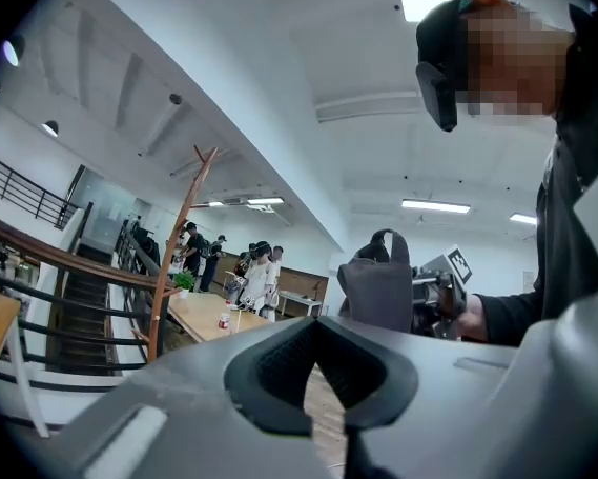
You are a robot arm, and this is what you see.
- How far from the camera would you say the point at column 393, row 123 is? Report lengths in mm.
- 1537 mm.
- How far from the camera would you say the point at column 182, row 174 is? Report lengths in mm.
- 3135 mm.
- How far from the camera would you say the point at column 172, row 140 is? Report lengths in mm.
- 2367 mm.
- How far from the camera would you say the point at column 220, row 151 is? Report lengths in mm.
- 2541 mm.
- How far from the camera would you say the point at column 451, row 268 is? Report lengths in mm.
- 189 mm.
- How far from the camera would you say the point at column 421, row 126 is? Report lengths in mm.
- 1397 mm.
